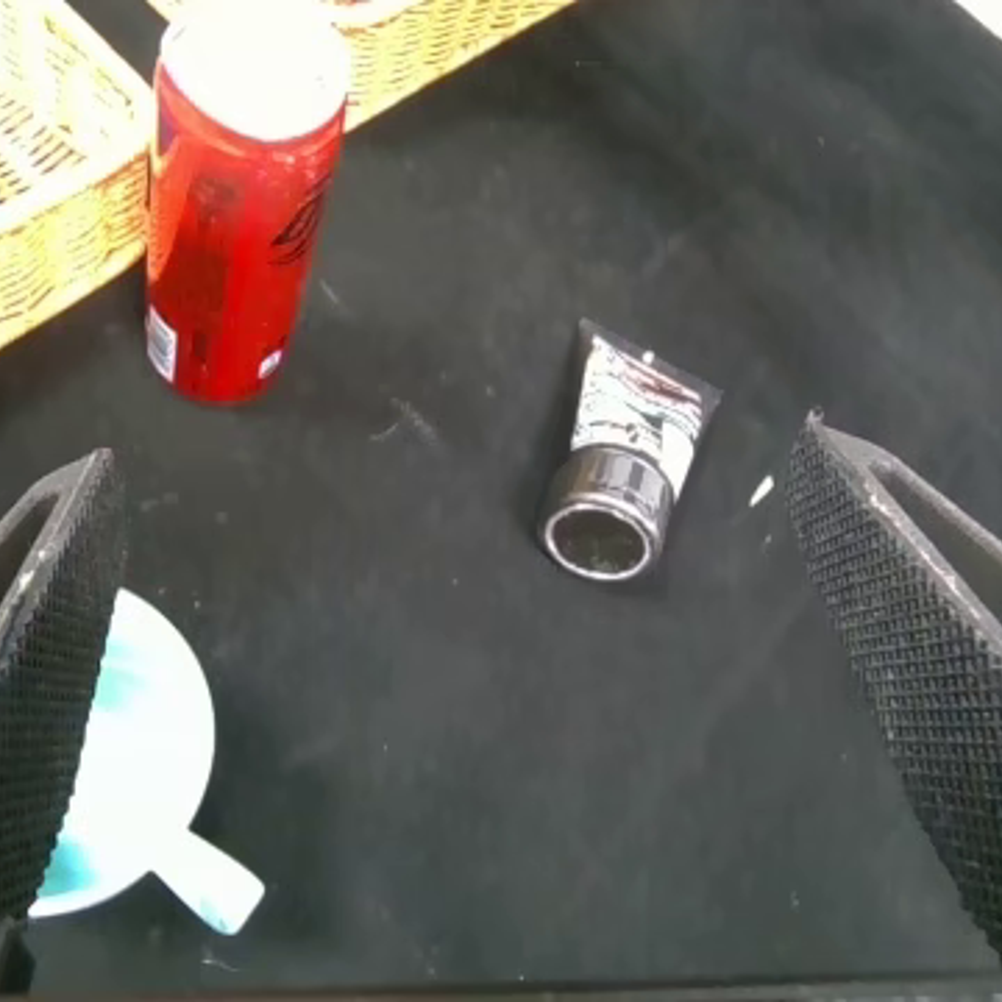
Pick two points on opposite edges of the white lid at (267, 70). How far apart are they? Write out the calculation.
True size: about 5.1 cm
Edges: (168, 70), (349, 70)
Apparent size = 349 - 168 = 181 px
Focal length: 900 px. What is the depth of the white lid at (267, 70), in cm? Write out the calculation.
Depth = focal length * true size / apparent size = 900 * 5.1 / 181 = 25.4 cm
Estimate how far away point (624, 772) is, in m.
0.338
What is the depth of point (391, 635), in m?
0.338
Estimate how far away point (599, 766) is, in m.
0.337
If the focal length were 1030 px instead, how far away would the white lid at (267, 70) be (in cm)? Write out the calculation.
Depth = focal length * true size / apparent size = 1030 * 5.1 / 181 = 29.0 cm
